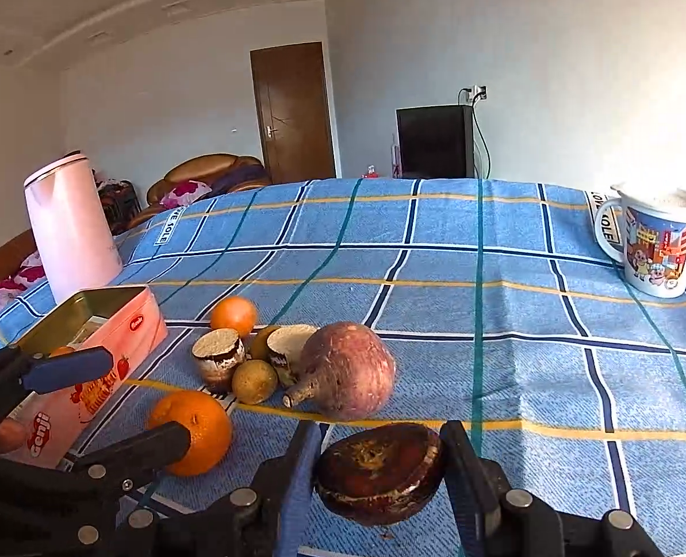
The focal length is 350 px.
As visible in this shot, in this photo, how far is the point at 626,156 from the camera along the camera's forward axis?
0.82m

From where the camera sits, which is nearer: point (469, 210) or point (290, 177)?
point (469, 210)

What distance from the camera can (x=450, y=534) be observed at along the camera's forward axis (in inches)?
4.10

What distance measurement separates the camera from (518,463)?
0.417 feet

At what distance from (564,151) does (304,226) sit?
1.18 m

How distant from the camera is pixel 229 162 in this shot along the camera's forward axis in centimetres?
371.6

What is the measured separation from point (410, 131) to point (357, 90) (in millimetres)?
1649

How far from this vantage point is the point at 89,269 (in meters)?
0.44

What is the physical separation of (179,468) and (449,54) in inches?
83.35

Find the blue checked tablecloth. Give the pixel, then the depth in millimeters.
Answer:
(546,357), 188 millimeters

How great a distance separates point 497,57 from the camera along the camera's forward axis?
4.185 feet

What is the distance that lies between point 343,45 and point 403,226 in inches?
152.38

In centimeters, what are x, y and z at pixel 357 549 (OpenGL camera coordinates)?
(0.3, -10.3, -10.6)

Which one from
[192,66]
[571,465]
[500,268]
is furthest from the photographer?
[192,66]

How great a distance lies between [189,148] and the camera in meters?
3.85

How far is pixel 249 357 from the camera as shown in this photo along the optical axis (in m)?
0.21

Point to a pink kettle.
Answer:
[72, 230]

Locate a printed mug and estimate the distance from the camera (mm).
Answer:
[655,242], 221 mm

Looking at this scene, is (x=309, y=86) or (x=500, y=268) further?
(x=309, y=86)

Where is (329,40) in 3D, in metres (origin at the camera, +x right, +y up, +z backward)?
(-0.254, 3.069, -3.768)
